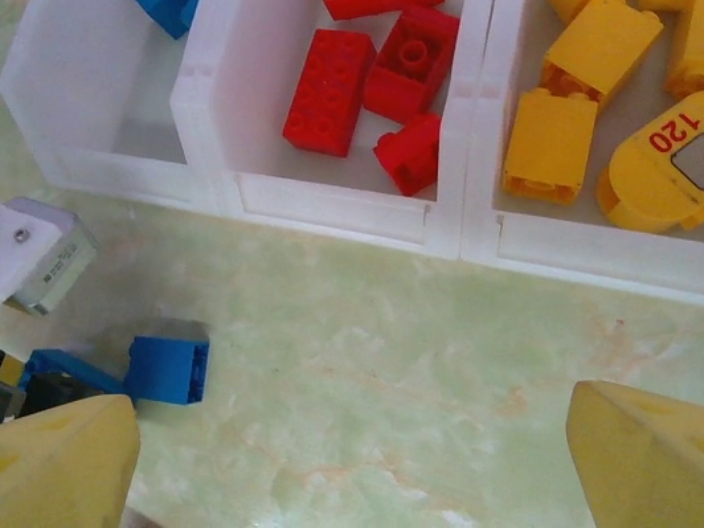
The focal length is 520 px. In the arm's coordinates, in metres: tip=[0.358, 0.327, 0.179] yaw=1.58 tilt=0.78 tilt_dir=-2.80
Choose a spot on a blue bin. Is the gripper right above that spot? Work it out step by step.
Blue bin: pixel (86, 91)
Going straight down, the gripper lands at: (458, 381)
Offset right in the picture ≈ -0.199 m
Offset up in the picture ≈ 0.168 m
Picture right, in the arm's axes = (cos(yaw), sin(yaw)) = (cos(1.58), sin(1.58)) = (-0.009, 1.000)
Picture up, in the arm's axes = (-sin(yaw), cos(yaw)) = (-1.000, -0.009)
Move = offset right · picture right + offset up · picture up = -0.199 · (-0.009, 1.000) + 0.168 · (-1.000, -0.009) = (-0.166, -0.201) m
Target = tip + move = (0.358, 0.327) + (-0.166, -0.201) = (0.192, 0.126) m
Length of the move = √((-0.166)² + (-0.201)²) = 0.261 m
Lined up (within 0.02 m)? 0.261 ≥ 0.02, so no
